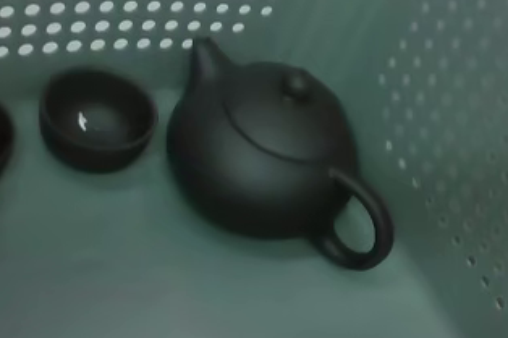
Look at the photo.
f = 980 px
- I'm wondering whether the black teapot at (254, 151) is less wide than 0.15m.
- Yes.
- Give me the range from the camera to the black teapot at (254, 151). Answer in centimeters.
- Around 38.4cm.
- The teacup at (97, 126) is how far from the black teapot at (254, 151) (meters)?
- Around 0.067m.
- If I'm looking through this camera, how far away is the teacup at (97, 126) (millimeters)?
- Around 401mm.
